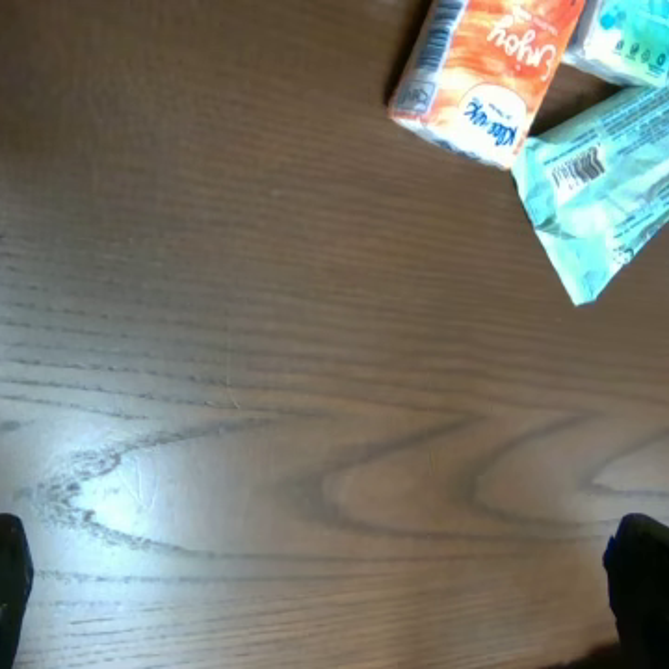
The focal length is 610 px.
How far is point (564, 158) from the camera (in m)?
0.258
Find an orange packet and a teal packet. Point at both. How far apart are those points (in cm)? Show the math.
Orange packet: at (491, 43), depth ≈ 21.8 cm
Teal packet: at (640, 158), depth ≈ 26.5 cm
Gap in the image plane ≈ 8.4 cm
Depth gap = 26.5 - 21.8 = 4.7 cm
Distance = √(gap in the image plane² + depth gap²) = √(8.4² + 4.7²) = 9.6 cm
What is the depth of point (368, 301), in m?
0.271
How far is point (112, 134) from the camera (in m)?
0.208
